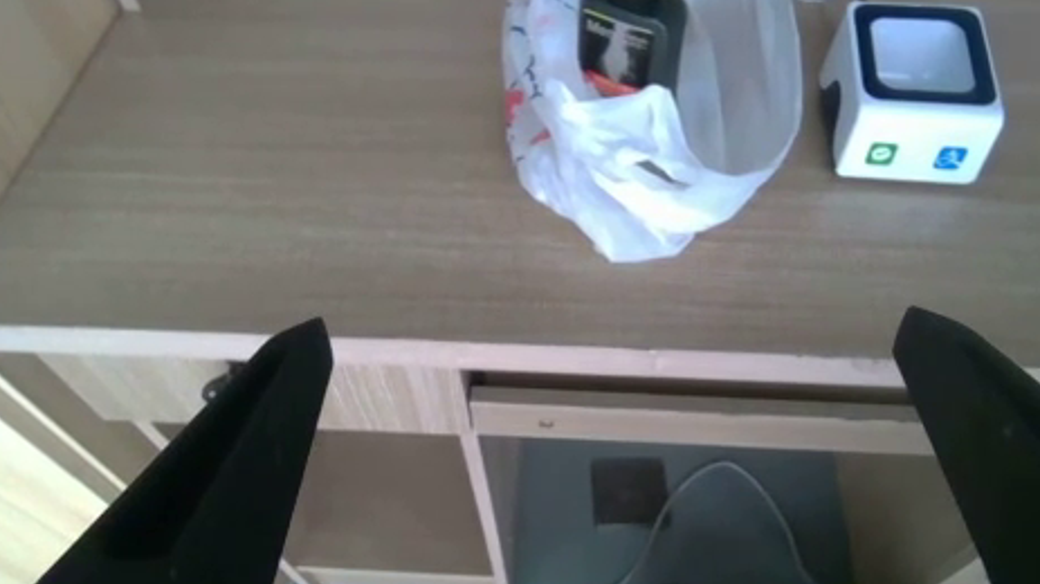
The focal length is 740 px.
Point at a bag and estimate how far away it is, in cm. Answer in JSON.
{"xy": [724, 135], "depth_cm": 49.7}
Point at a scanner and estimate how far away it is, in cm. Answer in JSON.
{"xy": [910, 90], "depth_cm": 47.7}
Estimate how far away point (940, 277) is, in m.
0.469
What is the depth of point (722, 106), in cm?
51.7
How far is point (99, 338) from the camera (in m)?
0.443
